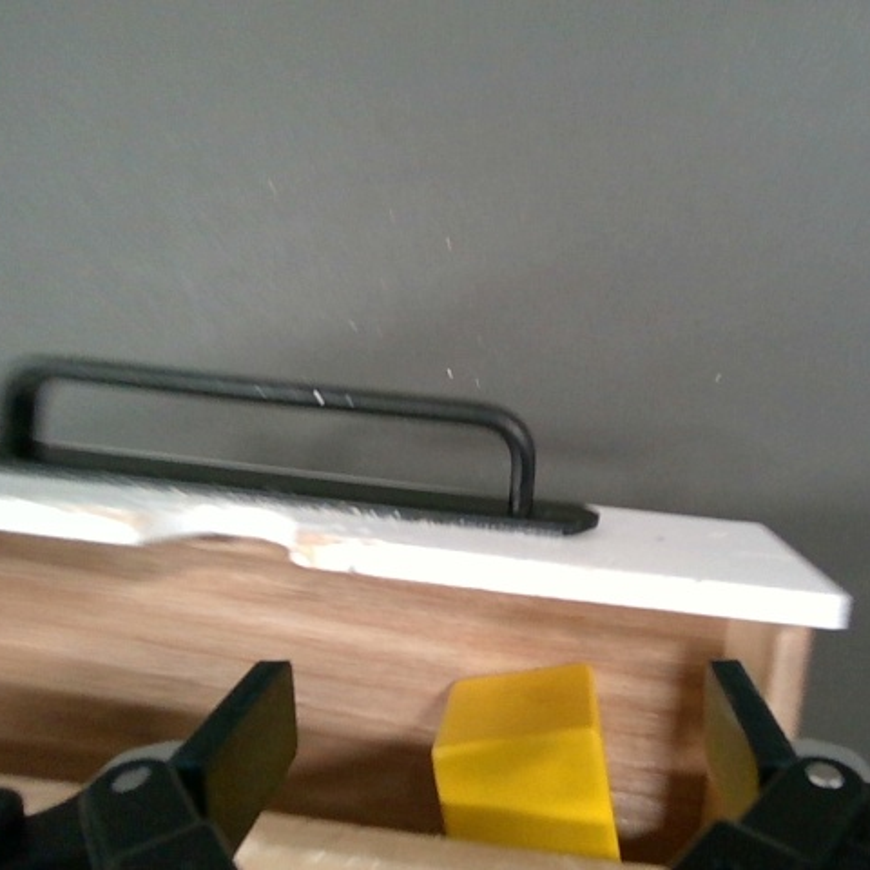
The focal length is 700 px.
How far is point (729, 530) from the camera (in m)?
0.25
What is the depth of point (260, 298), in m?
0.35
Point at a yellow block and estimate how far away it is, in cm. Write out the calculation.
Position in the image: (519, 763)
Edge pixels: (436, 784), (606, 759)
Size in the image = √((606 - 436)² + (784 - 759)²) = 172 px
True size ≈ 5.1 cm
Distance = focal length × true size / size in the image = 700 × 5.1 / 172 = 20.8 cm
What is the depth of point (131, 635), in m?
0.25
